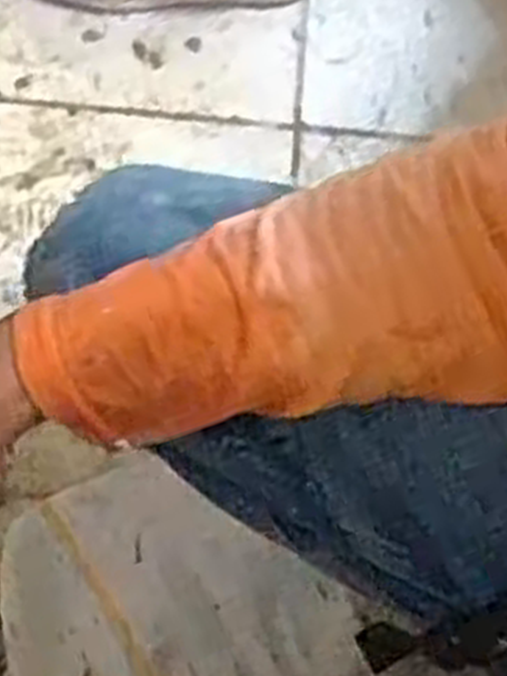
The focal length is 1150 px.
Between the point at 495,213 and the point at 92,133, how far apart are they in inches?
19.40

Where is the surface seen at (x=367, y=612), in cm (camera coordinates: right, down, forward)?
(6.4, 15.4, 65.0)

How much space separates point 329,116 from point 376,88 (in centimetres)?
4.7

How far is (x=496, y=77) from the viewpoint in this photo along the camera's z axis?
909 mm

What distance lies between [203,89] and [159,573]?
373mm

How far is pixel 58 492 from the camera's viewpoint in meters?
0.760

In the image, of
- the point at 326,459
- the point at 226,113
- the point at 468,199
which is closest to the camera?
the point at 468,199

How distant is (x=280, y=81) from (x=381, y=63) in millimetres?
84

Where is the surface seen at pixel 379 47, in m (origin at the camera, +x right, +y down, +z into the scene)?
(0.099, -0.230, 0.914)

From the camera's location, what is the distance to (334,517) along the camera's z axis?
519 mm

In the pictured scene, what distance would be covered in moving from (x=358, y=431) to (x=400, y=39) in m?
0.509

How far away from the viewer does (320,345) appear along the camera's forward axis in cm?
45.3

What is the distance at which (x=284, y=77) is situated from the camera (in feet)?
2.927

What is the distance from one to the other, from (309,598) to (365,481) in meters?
0.280

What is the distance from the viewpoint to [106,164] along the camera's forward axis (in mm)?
864

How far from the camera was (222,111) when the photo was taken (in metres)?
0.885

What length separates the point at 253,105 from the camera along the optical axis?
0.884 meters

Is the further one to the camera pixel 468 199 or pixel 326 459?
pixel 326 459

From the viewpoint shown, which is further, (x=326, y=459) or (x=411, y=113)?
(x=411, y=113)

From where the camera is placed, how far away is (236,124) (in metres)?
0.880

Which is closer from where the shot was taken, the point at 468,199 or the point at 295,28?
the point at 468,199

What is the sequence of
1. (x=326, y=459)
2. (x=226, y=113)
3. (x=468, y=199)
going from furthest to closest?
(x=226, y=113), (x=326, y=459), (x=468, y=199)

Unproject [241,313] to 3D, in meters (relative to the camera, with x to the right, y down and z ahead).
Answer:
(-0.005, -0.010, 0.453)
